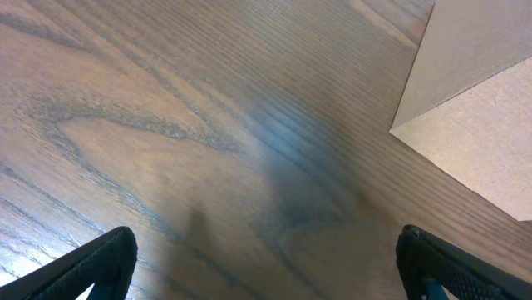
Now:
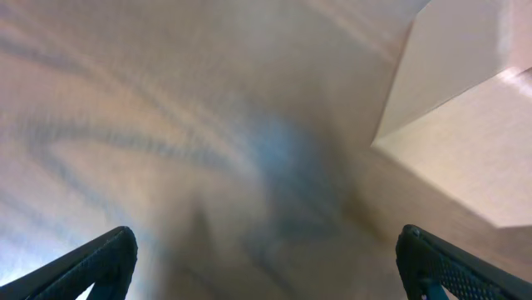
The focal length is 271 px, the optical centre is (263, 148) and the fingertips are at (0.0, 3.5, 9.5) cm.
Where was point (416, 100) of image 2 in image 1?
[439, 85]
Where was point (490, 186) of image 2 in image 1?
[514, 177]
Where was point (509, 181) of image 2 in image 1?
out of view
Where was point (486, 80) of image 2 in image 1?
[523, 60]
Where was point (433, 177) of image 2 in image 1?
[453, 167]
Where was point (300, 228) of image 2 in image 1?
[312, 217]
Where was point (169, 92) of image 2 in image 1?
[182, 74]
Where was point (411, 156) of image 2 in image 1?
[430, 144]
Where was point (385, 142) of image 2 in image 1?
[404, 129]
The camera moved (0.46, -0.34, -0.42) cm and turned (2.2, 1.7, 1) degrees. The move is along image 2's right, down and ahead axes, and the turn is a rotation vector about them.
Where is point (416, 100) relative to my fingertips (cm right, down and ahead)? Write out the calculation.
Same point in image 1: (439, 85)
Lens distortion: small
With the camera's turn undone = (439, 85) rotated by (-2.2, -1.7, -1) degrees = (425, 94)
Disparity in x = 425 - 416 = 9 px, too small to triangulate
Depth by eye: about 19.3 cm
Right of the camera = (x - centre x) * depth / focal length = (416 - 263) * 19.3 / 271 = 10.9 cm
Down from the camera = (y - centre y) * depth / focal length = (100 - 148) * 19.3 / 271 = -3.4 cm
From the fingertips = (right, down, depth) - fingertips = (10.9, -3.4, 19.3) - (0.0, 3.5, 9.5) = (10.9, -6.9, 9.8) cm
Between the fingers? no
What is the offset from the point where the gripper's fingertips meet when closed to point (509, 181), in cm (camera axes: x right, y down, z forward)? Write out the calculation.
Same point in image 1: out of view, so can't triangulate
Depth by eye: about 18.2 cm
Right of the camera: about 16.7 cm
Down from the camera: about 2.2 cm
From the fingertips = (right, down, depth) - fingertips = (16.7, 2.2, 18.2) - (0.0, 3.5, 9.5) = (16.7, -1.3, 8.7) cm
Between the fingers? no
